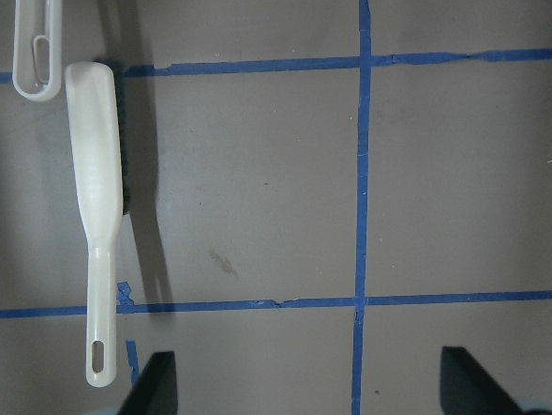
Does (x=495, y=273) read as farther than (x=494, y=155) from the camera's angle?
Yes

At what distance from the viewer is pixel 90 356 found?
373 mm

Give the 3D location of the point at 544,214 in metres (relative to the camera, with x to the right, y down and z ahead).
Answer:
(0.265, 0.007, 0.431)

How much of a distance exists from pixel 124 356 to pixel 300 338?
193 mm

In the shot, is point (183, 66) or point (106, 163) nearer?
point (106, 163)

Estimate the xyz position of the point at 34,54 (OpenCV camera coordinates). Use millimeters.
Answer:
(-175, -111, 313)

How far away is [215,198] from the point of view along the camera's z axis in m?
0.426

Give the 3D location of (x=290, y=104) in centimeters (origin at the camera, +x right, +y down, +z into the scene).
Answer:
(1.4, -9.4, 40.0)

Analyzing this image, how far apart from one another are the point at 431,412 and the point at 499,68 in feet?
1.227

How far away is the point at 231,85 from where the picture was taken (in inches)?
15.55

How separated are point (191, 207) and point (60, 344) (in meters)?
0.216

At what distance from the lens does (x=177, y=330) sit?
467 mm

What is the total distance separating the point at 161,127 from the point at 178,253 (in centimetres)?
12.8

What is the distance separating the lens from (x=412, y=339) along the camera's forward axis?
47.0 cm

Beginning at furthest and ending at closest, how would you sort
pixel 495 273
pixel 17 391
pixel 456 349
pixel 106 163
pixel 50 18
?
pixel 17 391
pixel 495 273
pixel 106 163
pixel 50 18
pixel 456 349

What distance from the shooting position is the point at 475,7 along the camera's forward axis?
37.7 centimetres

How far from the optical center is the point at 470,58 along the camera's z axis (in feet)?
1.275

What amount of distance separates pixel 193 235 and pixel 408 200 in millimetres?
214

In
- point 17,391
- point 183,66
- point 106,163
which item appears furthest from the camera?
point 17,391

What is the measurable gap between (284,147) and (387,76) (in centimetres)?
11.3

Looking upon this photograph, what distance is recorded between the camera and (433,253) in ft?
1.452

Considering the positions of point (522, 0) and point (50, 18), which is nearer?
point (50, 18)

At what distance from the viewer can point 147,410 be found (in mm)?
114
